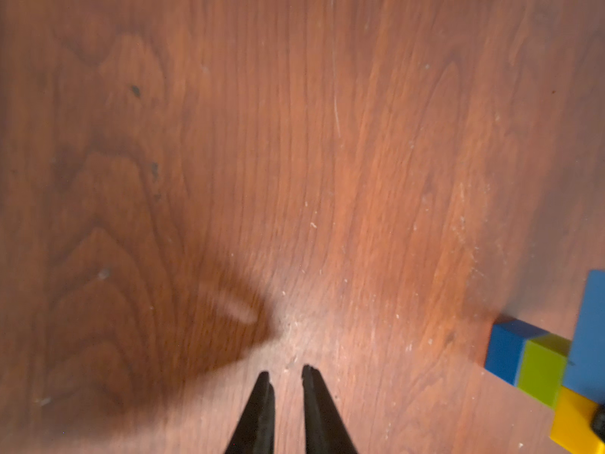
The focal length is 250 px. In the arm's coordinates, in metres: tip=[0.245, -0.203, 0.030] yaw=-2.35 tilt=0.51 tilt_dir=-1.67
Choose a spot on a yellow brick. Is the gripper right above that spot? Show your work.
Yellow brick: at (573, 434)
Where the gripper would land: (277, 347)
Error right in the picture ≈ 0.147 m
Error up in the picture ≈ -0.057 m
Picture right, in the arm's axes = (cos(yaw), sin(yaw)) = (cos(-2.35), sin(-2.35)) = (-0.703, -0.711)
Picture up, in the arm's axes = (-sin(yaw), cos(yaw)) = (0.711, -0.703)
Move = error right × picture right + error up × picture up = 0.147 × (-0.703, -0.711) + (-0.057) × (0.711, -0.703) = (-0.144, -0.064) m
New position = tip + move = (0.245, -0.203) + (-0.144, -0.064) = (0.101, -0.267) m
Length of the move = √((-0.144)² + (-0.064)²) = 0.158 m
Lined up (within 0.02 m)? 0.158 ≥ 0.02, so no
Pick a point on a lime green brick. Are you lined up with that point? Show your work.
Lime green brick: at (547, 349)
Where the gripper would land: (277, 347)
Error right in the picture ≈ 0.156 m
Error up in the picture ≈ -0.023 m
Picture right, in the arm's axes = (cos(yaw), sin(yaw)) = (cos(-2.35), sin(-2.35)) = (-0.703, -0.711)
Picture up, in the arm's axes = (-sin(yaw), cos(yaw)) = (0.711, -0.703)
Move = error right × picture right + error up × picture up = 0.156 × (-0.703, -0.711) + (-0.023) × (0.711, -0.703) = (-0.126, -0.095) m
New position = tip + move = (0.245, -0.203) + (-0.126, -0.095) = (0.119, -0.298) m
Length of the move = √((-0.126)² + (-0.095)²) = 0.158 m
Lined up (within 0.02 m)? 0.158 ≥ 0.02, so no
